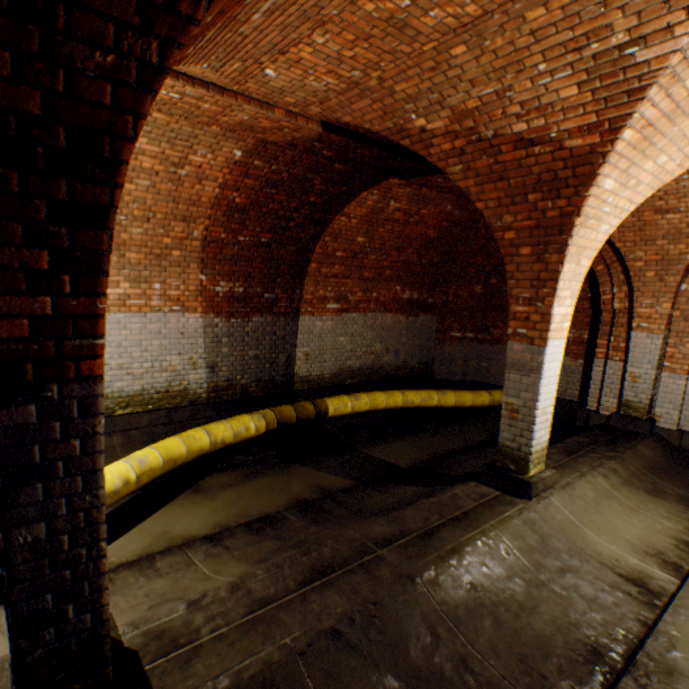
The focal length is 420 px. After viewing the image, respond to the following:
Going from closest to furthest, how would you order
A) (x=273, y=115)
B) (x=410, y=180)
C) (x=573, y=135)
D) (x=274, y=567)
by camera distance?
(x=274, y=567) < (x=573, y=135) < (x=273, y=115) < (x=410, y=180)

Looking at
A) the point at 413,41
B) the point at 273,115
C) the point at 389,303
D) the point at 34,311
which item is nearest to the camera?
the point at 34,311

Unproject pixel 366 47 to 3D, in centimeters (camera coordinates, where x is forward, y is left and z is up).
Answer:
(375, -16, 251)

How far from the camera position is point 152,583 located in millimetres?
3517

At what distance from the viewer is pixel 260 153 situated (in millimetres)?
6161

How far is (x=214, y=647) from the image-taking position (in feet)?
8.44

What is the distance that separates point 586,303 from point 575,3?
7681 mm

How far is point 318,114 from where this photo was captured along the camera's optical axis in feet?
16.5

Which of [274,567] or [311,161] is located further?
[311,161]

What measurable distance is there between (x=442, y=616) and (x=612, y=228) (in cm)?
443

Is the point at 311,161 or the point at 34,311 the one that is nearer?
the point at 34,311

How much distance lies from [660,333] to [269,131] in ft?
24.5

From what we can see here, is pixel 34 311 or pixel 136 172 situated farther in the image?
pixel 136 172

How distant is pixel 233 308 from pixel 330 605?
5662mm

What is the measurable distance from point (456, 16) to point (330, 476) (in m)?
5.52

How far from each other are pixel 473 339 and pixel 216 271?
23.5ft

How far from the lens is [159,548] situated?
4.28m

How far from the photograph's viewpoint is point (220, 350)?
7.60 meters

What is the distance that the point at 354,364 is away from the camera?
9934 mm

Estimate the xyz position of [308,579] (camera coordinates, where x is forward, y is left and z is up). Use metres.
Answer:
(3.30, 0.30, -1.93)

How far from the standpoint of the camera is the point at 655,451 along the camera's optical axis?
738 centimetres

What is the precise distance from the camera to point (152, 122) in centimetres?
511

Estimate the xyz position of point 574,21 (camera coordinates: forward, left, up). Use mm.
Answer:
(3248, -1612, 2278)
